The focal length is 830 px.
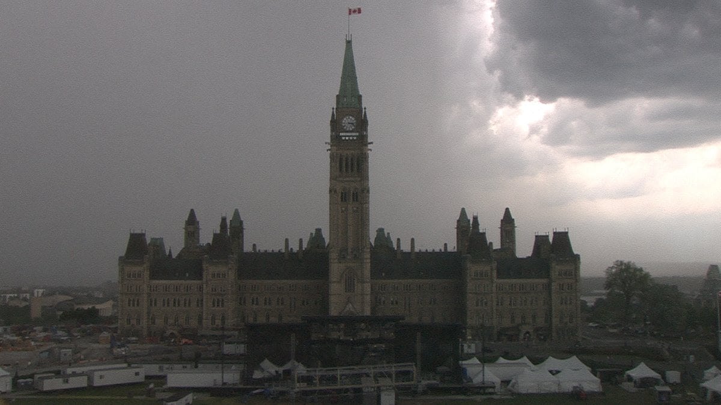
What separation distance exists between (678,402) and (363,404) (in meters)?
28.6

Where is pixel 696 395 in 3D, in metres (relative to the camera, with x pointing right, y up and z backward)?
(31.63, -18.18, -78.25)

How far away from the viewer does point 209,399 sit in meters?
79.7

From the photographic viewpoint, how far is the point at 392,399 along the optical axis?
75.2m

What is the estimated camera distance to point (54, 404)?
76.1m

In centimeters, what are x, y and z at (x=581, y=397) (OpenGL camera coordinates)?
(2096, -1854, -7881)

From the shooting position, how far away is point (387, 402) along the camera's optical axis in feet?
246

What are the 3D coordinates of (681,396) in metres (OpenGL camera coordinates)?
(30.21, -18.35, -78.25)

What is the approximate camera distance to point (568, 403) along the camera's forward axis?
77.0 meters

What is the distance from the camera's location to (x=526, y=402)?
77875 mm

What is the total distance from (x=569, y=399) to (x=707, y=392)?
12.5 m

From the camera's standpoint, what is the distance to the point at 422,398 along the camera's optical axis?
79.6m

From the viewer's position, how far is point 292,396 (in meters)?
78.5

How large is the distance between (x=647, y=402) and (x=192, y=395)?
42.2m

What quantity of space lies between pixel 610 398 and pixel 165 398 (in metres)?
42.3

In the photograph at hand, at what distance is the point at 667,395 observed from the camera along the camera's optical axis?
247 feet
